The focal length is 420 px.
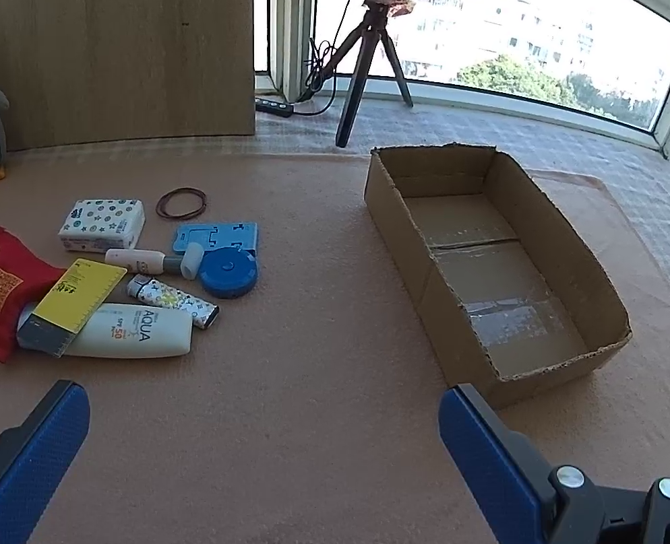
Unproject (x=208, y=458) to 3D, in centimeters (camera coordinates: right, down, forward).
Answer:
(-7.9, 12.4, 24.6)

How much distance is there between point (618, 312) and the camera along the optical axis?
1.001 ft

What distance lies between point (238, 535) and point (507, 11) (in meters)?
0.79

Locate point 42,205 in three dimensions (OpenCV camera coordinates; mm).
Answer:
(-329, -76, 384)

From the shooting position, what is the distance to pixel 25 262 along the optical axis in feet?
0.93

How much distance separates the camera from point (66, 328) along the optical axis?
0.26m

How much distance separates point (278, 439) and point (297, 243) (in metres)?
0.19

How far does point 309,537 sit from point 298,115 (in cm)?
52.1

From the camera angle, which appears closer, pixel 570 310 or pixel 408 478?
pixel 408 478

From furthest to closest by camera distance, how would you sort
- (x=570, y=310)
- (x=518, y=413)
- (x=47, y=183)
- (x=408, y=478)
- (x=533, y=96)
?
1. (x=533, y=96)
2. (x=47, y=183)
3. (x=570, y=310)
4. (x=518, y=413)
5. (x=408, y=478)

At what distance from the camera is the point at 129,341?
27.1 centimetres

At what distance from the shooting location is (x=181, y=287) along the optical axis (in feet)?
1.11

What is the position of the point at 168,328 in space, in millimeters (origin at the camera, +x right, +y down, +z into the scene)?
(-121, 42, 285)

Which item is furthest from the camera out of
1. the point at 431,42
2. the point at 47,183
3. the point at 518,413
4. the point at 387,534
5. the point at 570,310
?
the point at 431,42

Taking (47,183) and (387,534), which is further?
(47,183)

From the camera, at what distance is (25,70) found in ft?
1.28

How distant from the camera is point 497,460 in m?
0.08

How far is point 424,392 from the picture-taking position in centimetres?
30.2

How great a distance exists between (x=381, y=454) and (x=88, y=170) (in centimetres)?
45.2

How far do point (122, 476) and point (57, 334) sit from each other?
4.55 inches

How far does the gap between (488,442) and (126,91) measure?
1.777 feet

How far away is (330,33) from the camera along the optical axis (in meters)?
0.56

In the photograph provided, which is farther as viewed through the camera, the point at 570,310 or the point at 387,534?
the point at 570,310
